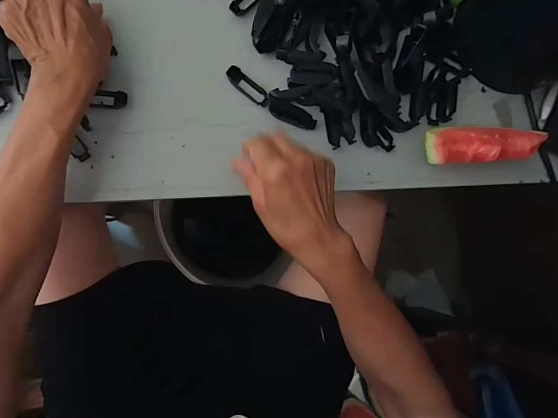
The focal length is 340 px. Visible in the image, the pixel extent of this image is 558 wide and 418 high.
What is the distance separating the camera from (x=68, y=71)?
26.6cm

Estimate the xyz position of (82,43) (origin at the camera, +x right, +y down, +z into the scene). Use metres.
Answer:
(-0.174, -0.146, 0.274)

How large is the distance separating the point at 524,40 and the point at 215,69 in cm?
38.1

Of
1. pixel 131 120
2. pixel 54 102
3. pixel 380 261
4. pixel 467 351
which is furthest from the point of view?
pixel 380 261

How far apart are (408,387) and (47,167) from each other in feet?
1.237

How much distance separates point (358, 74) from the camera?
1.235 ft

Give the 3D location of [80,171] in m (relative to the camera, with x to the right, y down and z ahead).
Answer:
(-0.205, -0.039, 0.327)

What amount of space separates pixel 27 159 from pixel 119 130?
103 mm

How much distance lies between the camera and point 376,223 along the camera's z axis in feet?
1.598

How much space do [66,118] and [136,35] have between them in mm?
142

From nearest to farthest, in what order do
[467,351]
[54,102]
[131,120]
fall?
[54,102]
[131,120]
[467,351]

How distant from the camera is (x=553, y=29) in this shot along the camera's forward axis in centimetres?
41.6

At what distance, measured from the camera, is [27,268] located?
25.8 cm

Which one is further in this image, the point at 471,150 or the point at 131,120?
the point at 471,150

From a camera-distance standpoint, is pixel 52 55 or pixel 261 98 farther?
pixel 261 98

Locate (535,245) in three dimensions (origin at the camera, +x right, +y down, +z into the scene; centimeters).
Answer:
(38.7, 5.4, 58.2)

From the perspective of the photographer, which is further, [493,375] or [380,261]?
[380,261]

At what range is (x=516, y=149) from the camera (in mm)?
414

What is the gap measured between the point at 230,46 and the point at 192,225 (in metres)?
0.503

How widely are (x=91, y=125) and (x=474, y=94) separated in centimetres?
45.7

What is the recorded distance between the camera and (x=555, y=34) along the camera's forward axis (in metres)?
0.417

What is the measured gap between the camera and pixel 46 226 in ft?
0.897

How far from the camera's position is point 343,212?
1.610 ft
